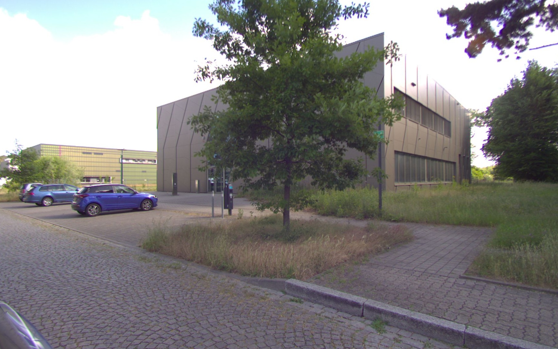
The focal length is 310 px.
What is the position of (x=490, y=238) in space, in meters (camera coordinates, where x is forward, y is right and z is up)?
(7.38, 4.97, -1.46)

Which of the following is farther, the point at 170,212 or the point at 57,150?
the point at 57,150

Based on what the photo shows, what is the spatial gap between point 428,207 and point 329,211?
4013 millimetres

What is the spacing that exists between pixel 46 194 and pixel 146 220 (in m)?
12.8

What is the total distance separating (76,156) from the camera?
76.1 metres

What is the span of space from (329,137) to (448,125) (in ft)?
101

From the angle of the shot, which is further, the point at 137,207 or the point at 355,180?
the point at 137,207

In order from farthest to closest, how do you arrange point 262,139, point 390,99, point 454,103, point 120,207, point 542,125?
1. point 542,125
2. point 454,103
3. point 120,207
4. point 262,139
5. point 390,99

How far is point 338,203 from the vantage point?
12927mm

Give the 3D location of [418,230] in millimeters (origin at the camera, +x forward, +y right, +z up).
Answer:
(8518, 3826, -1494)

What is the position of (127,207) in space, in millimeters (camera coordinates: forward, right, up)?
(15352, -7726, -1607)

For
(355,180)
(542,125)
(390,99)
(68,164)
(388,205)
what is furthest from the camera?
(68,164)

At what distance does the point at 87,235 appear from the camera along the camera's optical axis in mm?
9685

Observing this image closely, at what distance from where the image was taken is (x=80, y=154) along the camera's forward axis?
76892 mm

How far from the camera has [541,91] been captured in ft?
129

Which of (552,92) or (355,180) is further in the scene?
(552,92)

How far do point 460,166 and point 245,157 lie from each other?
37.3 metres

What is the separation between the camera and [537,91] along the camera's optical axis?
39.4 metres

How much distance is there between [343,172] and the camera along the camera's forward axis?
838 cm

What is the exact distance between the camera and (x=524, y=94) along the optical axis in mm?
40009

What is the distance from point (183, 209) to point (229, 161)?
10.0 m

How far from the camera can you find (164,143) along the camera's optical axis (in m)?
35.1

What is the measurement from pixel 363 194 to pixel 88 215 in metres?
12.9
